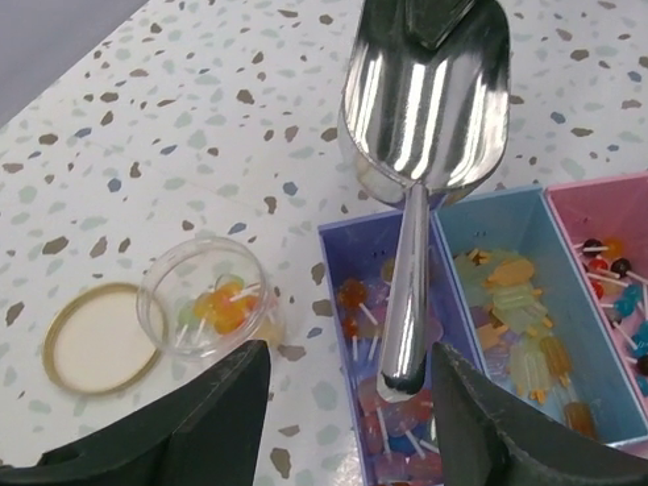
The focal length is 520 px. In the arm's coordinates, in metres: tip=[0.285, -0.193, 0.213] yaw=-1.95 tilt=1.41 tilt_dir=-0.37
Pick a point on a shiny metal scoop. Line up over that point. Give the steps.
Shiny metal scoop: pixel (426, 112)
Going straight down, the gripper lands at: (381, 475)
Offset right in the picture ≈ 0.028 m
Offset up in the picture ≈ 0.093 m
Picture right, in the arm's axes = (cos(yaw), sin(yaw)) = (cos(-1.95), sin(-1.95)) = (-0.370, -0.929)
Picture up, in the arm's axes = (-sin(yaw), cos(yaw)) = (0.929, -0.370)
Move = offset right * picture right + offset up * picture up = 0.028 * (-0.370, -0.929) + 0.093 * (0.929, -0.370) = (0.076, -0.060) m
Target = tip + move = (0.285, -0.193) + (0.076, -0.060) = (0.361, -0.253) m
Distance to move = sqrt(0.076^2 + (-0.060)^2) = 0.097 m
Lined up before the move (within 0.02 m)? 0.097 >= 0.02, so no
